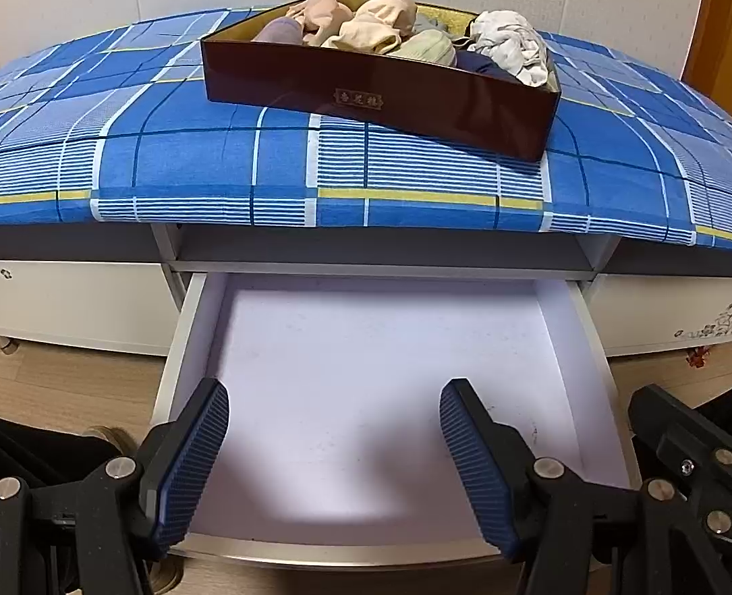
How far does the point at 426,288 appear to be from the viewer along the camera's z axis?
545 millimetres

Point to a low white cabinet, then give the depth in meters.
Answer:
(71,299), 0.429 meters

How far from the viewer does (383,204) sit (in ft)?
0.93

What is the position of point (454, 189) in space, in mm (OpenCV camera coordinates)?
(64, -76, 284)

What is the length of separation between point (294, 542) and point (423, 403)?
19.9cm

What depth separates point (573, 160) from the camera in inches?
11.59

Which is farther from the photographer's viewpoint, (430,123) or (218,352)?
(218,352)

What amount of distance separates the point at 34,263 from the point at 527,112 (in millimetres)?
531

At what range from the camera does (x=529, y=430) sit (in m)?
0.42

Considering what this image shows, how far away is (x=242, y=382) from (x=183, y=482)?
0.37 metres

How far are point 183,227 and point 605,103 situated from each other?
505 mm

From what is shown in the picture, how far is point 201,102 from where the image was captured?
0.984ft

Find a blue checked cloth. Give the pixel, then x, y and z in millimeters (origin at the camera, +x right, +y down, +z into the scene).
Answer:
(140, 153), at (-171, -109, 270)

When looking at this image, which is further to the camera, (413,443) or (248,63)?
(413,443)

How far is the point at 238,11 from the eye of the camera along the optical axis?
0.54 meters

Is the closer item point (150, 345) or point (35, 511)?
point (35, 511)

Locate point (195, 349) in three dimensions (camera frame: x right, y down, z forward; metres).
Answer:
(-0.175, 0.056, 0.400)

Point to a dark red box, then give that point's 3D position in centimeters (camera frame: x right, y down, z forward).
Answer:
(376, 108), at (0.9, -13.3, 27.1)

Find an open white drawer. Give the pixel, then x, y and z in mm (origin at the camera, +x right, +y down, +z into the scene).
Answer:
[179,345], at (-180, 48, 372)

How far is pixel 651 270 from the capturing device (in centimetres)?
43.9

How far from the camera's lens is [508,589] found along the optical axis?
0.42 m
